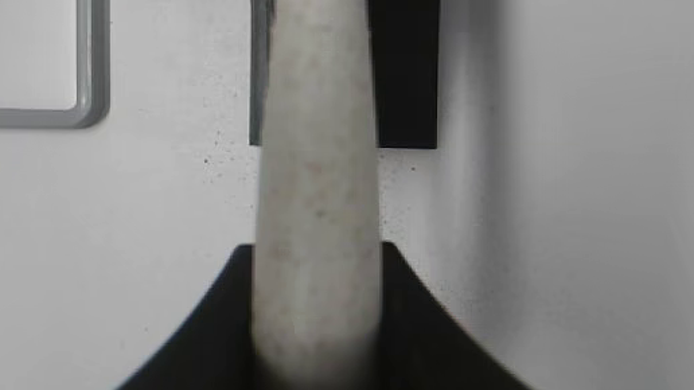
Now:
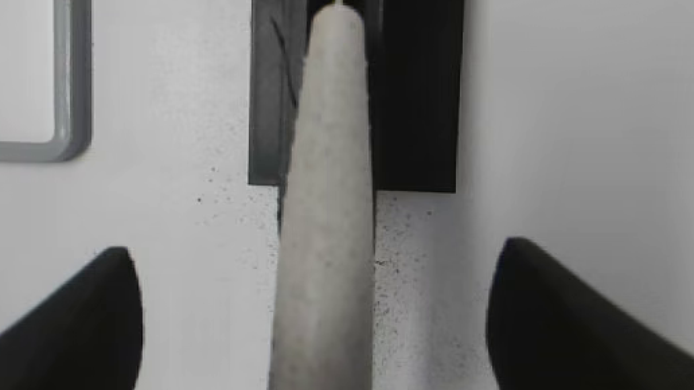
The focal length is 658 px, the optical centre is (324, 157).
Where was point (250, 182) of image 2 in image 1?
[251, 143]
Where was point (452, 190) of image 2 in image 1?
[433, 146]
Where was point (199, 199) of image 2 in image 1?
[206, 160]
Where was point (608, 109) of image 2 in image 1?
[572, 71]
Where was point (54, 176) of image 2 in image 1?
[76, 142]
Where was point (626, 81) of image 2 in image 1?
[587, 46]
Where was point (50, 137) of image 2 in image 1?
[72, 105]
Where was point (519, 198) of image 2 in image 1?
[494, 154]
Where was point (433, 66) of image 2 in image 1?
[414, 35]
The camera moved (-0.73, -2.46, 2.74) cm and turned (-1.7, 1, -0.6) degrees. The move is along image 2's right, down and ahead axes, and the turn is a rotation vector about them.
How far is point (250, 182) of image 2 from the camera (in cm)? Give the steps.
Same point in image 1: (251, 143)
Lens distortion: small
With the camera's turn undone = (251, 143) rotated by (1.7, -1, 0.6) degrees = (240, 123)
Disparity in y = 123 − 182 = -59 px
Pixels from centre = 123 − 157 = -34 px
Depth = (focal length × move down − pixels from centre × move ahead) / disparity = (658 × (-2.46) − (-34) × 2.74) / (-59) = (-1618.68 − (-93.16)) / (-59) = -1525.52 / (-59) = 25.9 cm
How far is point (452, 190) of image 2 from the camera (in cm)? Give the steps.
Same point in image 1: (433, 146)
Lens distortion: small
With the camera's turn undone = (433, 146) rotated by (1.7, -1, 0.6) degrees = (422, 128)
Disparity in y = 128 − 190 = -62 px
Pixels from centre = 128 − 157 = -29 px
Depth = (focal length × move down − pixels from centre × move ahead) / disparity = (658 × (-2.46) − (-29) × 2.74) / (-62) = (-1618.68 − (-79.46)) / (-62) = -1539.22 / (-62) = 24.8 cm
